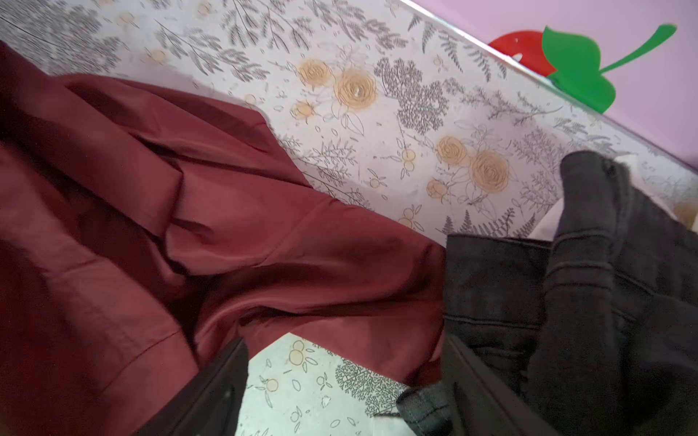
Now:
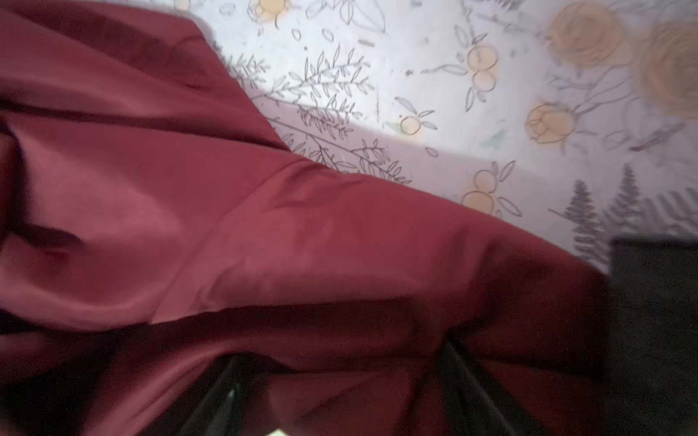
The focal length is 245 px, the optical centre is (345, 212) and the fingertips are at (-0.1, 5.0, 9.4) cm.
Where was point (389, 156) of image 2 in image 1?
[364, 197]
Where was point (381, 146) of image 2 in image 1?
[360, 192]
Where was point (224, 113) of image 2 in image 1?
[285, 168]
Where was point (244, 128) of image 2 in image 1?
[292, 177]
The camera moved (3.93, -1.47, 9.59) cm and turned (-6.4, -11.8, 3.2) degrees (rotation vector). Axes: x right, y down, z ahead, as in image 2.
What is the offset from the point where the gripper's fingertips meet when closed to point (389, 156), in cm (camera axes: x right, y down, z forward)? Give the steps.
In image 1: (364, 197)
Lens distortion: small
Corrected for the turn = (364, 197) rotated by (6.4, 11.8, -3.2) degrees = (415, 165)
Disparity in x = 415 - 389 = 26 px
Pixels from centre = 415 - 345 = 70 px
Depth = (focal length * move right - pixels from centre * move ahead) / disparity = (245 * 3.93 - 70 * 9.59) / 26 = (962.85 - 671.3) / 26 = 291.55 / 26 = 11.2 cm
Right of the camera ≈ 2.1 cm
Down from the camera ≈ -2.4 cm
From the fingertips = (right, down, depth) - fingertips = (2.1, -2.4, 11.2) - (-0.1, 5.0, 9.4) = (2.2, -7.4, 1.8) cm
Would closing now pinch that exact spot? no
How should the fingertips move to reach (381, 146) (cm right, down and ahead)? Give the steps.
In image 1: (360, 192)
Lens distortion: small
Corrected for the turn = (360, 192) rotated by (6.4, 11.8, -3.2) degrees = (411, 160)
Disparity in x = 411 - 381 = 30 px
Pixels from centre = 411 - 345 = 66 px
Depth = (focal length * move right - pixels from centre * move ahead) / disparity = (245 * 3.93 - 66 * 9.59) / 30 = (962.85 - 632.94) / 30 = 329.91 / 30 = 11.0 cm
Right of the camera ≈ 1.6 cm
Down from the camera ≈ -2.8 cm
From the fingertips = (right, down, depth) - fingertips = (1.6, -2.8, 11.0) - (-0.1, 5.0, 9.4) = (1.7, -7.8, 1.6) cm
Would closing now pinch that exact spot? no
